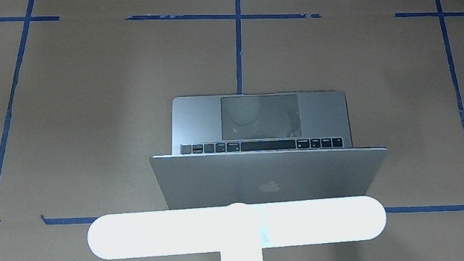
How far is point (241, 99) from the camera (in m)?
0.914
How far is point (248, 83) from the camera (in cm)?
93.6
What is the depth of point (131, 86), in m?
0.927
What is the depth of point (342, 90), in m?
0.937
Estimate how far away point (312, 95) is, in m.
0.921
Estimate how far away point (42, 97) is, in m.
0.911
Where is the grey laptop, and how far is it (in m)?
(237, 147), 0.873 m
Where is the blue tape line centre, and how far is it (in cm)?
(239, 48), 96.5 cm
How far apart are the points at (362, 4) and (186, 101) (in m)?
0.405
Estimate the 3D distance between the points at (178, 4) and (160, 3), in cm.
3.7
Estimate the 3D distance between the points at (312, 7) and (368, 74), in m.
0.184
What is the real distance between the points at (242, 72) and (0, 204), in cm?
46.1
